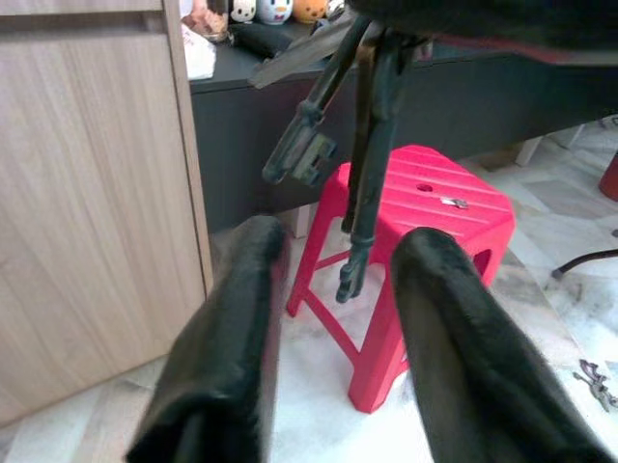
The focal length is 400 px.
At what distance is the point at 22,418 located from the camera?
0.702 m

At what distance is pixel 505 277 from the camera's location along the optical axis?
1.192 meters

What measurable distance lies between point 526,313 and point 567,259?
0.336m

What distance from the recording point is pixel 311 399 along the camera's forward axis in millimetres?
849

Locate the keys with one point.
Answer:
(333, 145)

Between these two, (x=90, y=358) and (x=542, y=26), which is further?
(x=90, y=358)

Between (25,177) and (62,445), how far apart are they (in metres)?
0.574

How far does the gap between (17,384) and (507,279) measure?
3.984 ft

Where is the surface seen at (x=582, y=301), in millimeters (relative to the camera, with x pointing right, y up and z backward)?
(806, -220, -1149)

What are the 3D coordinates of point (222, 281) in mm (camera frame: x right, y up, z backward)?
(-17, -11, -78)

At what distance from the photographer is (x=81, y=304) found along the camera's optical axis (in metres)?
0.601

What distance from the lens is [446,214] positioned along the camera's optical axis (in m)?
0.655

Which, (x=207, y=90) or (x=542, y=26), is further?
(x=207, y=90)

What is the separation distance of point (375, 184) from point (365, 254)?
0.018m

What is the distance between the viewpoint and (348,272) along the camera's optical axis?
0.411 ft

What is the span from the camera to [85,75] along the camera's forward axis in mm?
409

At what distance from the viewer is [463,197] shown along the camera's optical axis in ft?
2.306

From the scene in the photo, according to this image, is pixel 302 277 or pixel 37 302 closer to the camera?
pixel 37 302
